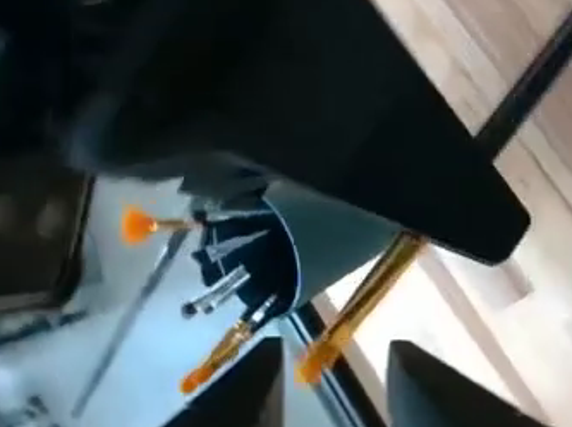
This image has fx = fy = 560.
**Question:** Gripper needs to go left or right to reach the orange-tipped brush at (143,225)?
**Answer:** left

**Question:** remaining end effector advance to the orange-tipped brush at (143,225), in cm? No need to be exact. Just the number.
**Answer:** 22

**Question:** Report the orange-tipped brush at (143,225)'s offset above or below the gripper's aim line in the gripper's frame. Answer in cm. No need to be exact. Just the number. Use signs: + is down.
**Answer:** 3

